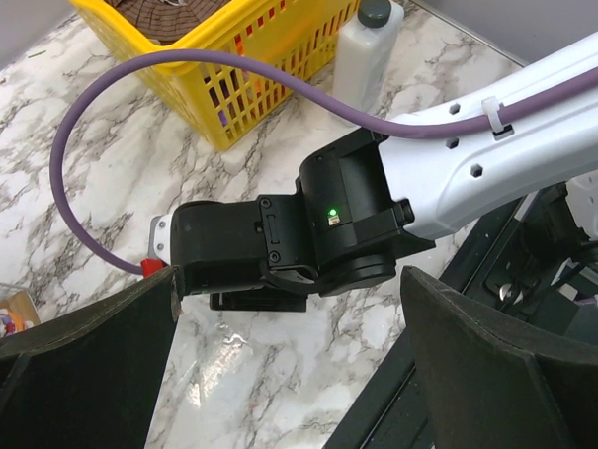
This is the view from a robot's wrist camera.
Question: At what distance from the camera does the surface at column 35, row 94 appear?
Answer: 589 mm.

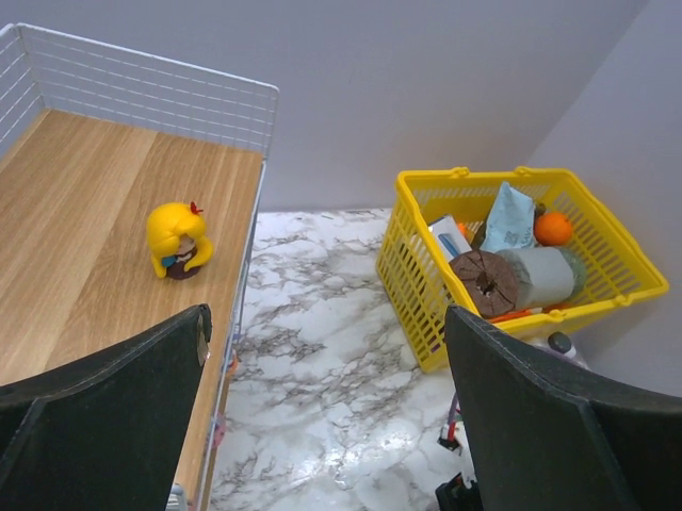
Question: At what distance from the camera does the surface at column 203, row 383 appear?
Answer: 249 mm.

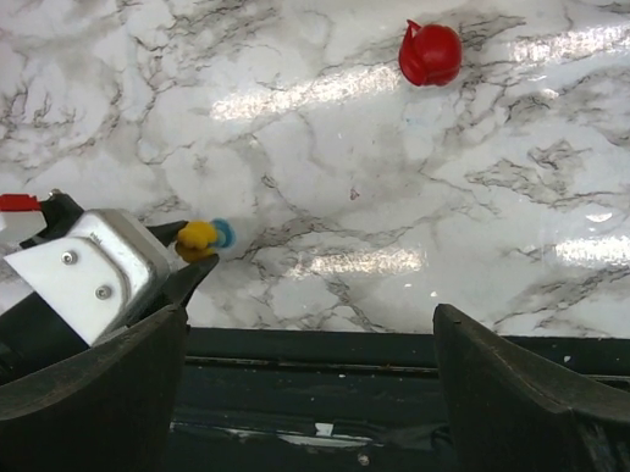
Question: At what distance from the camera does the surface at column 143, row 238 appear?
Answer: 213 mm.

